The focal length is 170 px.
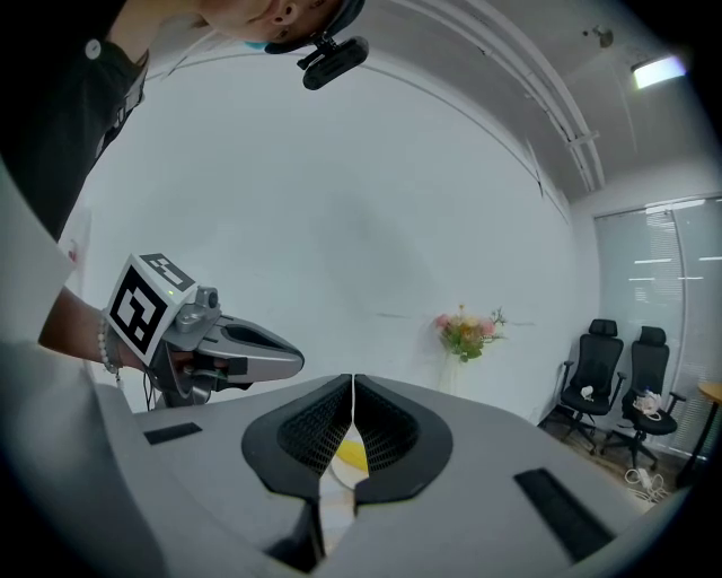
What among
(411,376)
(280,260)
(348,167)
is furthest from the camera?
(411,376)

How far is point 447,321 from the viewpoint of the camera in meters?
0.465

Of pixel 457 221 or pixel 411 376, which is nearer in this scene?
pixel 411 376

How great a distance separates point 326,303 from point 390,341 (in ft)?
0.681

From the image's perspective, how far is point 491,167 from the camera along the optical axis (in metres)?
0.602

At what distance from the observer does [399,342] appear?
1.533 ft

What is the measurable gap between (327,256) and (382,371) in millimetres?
351

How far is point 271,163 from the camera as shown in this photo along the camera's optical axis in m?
0.367

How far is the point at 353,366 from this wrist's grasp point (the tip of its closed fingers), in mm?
361

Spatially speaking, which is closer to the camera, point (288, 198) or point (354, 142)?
point (288, 198)

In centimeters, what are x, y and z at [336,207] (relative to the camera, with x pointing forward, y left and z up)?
(41.7, 6.5, 21.4)

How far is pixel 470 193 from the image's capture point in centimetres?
55.0

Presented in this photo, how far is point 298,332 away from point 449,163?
2.571ft

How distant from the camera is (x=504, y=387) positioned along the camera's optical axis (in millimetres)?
620

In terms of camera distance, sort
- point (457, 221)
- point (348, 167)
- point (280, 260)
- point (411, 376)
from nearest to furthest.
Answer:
point (280, 260), point (348, 167), point (411, 376), point (457, 221)

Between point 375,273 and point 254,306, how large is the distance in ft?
1.031

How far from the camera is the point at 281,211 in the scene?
1.248ft

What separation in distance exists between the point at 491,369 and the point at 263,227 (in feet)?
3.144

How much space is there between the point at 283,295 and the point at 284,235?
146mm

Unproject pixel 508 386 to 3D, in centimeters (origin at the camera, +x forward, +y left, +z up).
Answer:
(62.8, -74.2, -49.5)

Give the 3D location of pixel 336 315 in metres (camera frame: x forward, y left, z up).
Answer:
(0.421, 0.062, -0.067)

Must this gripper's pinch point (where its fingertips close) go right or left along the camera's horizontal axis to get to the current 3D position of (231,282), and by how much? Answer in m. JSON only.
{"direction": "left", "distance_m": 0.306}

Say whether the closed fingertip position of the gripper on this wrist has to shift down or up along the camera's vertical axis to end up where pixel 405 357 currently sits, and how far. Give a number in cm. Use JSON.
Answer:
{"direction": "down", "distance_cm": 14.9}

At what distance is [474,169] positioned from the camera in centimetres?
56.4

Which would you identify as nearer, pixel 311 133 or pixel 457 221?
pixel 311 133

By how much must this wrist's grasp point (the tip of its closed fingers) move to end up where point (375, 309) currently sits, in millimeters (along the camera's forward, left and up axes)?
(340, -43, -3)

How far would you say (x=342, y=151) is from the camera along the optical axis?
418 mm
